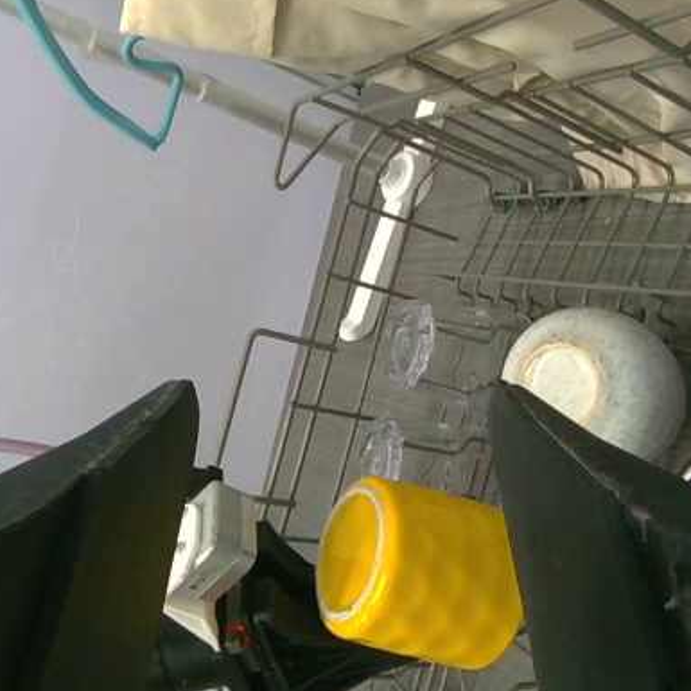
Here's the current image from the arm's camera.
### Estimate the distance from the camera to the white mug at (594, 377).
Around 0.359 m.

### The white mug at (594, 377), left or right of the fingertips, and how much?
0.127 m to the right.

